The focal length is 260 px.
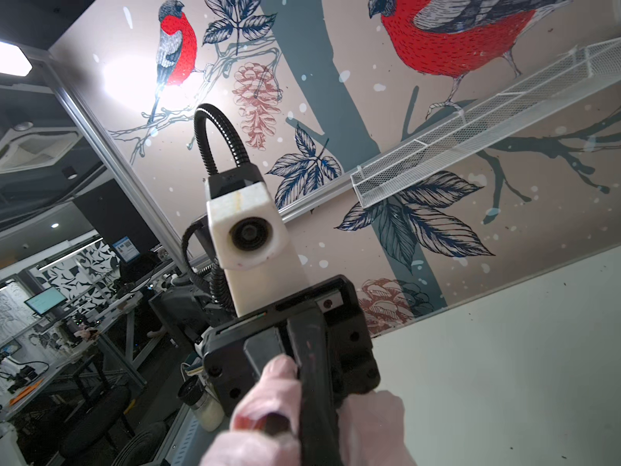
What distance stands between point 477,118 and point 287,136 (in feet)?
1.246

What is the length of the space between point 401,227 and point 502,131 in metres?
0.259

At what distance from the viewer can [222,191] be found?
124 millimetres

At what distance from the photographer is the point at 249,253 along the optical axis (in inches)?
5.12

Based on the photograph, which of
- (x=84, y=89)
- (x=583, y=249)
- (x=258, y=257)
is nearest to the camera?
(x=258, y=257)

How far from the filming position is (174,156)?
0.625 metres

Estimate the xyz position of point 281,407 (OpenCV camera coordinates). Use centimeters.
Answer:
(-0.8, 4.2, 6.8)

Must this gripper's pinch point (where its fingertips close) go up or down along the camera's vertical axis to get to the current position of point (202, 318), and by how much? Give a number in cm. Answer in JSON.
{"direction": "down", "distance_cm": 7.4}

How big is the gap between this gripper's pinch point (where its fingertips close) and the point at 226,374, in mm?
72

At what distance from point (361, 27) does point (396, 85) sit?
0.126 m

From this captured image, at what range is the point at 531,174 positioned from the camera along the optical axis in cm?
59.7

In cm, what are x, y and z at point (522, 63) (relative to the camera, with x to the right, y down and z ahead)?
(40.5, -30.4, 53.1)

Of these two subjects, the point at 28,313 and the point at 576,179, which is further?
the point at 28,313

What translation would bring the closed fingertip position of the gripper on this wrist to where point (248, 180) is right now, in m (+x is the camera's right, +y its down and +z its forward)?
(-0.025, -0.074, 0.033)

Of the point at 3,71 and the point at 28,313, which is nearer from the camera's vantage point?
the point at 3,71

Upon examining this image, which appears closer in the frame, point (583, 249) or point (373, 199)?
point (373, 199)

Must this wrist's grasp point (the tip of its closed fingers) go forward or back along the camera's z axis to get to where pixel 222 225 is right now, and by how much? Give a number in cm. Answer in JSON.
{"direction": "forward", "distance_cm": 2.0}

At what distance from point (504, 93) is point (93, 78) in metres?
0.873

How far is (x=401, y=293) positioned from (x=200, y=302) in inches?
20.89

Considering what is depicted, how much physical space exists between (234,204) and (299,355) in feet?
0.235

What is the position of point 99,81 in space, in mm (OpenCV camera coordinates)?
(-497, -331, 574)

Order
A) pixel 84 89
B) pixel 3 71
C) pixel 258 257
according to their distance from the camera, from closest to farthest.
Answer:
pixel 258 257 → pixel 3 71 → pixel 84 89

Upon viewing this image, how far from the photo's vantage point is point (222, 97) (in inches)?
22.76

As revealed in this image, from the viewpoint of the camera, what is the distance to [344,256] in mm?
693

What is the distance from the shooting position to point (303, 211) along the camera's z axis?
615 millimetres

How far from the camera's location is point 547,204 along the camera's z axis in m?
0.615

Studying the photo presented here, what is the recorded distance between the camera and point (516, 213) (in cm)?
62.7
